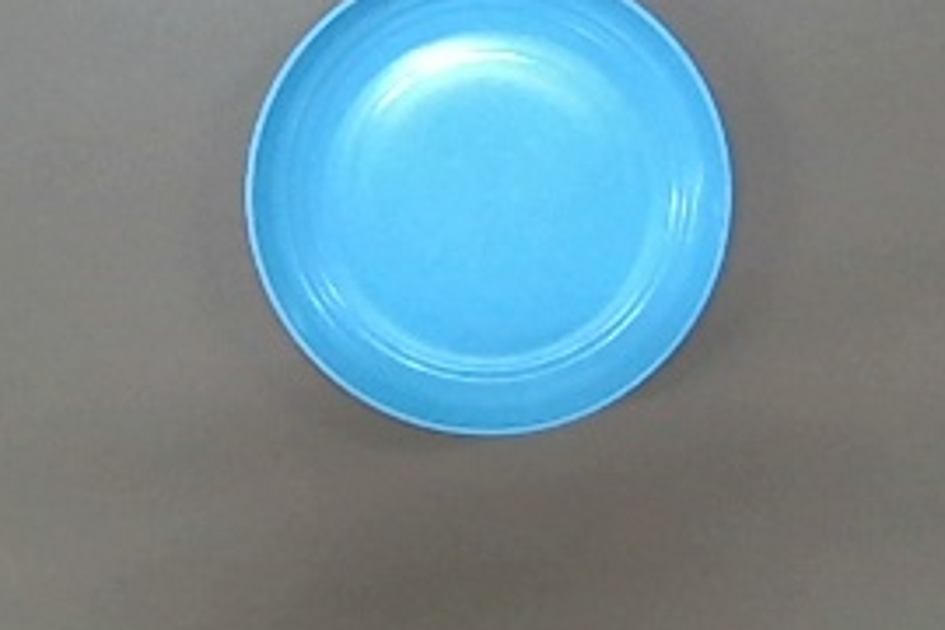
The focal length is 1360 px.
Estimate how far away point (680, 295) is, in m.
0.562
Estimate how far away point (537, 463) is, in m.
0.591
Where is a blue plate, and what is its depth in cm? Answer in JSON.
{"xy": [484, 155], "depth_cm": 56.7}
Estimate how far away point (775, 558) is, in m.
0.598
